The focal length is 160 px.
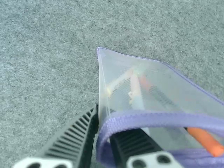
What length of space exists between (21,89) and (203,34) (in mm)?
361

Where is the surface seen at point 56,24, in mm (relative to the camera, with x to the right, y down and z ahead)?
(-96, -105, 281)

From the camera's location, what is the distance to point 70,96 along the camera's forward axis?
26.4 centimetres

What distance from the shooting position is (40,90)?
0.258m

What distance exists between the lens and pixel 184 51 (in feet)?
1.035

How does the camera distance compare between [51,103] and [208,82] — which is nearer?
[51,103]

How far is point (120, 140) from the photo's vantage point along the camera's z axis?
9.4 cm

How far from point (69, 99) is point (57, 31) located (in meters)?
0.122

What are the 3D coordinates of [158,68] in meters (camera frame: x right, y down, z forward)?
(0.084, -0.028, 0.285)

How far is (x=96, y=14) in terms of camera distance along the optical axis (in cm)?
29.7

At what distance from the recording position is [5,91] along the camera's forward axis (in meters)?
0.249

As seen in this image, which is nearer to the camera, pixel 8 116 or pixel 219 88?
pixel 8 116

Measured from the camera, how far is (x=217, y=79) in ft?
1.042

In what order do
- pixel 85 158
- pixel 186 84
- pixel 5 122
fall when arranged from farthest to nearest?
pixel 186 84 → pixel 5 122 → pixel 85 158

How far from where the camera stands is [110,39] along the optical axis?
293 millimetres

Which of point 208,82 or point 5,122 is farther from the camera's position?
point 208,82

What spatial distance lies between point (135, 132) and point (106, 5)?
274 millimetres

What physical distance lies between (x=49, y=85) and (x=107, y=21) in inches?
6.22

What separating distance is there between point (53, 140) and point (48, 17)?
0.254 m

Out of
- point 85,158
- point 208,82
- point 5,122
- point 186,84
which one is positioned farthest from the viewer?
point 208,82

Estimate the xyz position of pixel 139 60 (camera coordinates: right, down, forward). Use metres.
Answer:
(0.051, -0.043, 0.288)

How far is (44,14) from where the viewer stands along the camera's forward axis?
28.0cm

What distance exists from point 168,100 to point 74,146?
0.695 ft
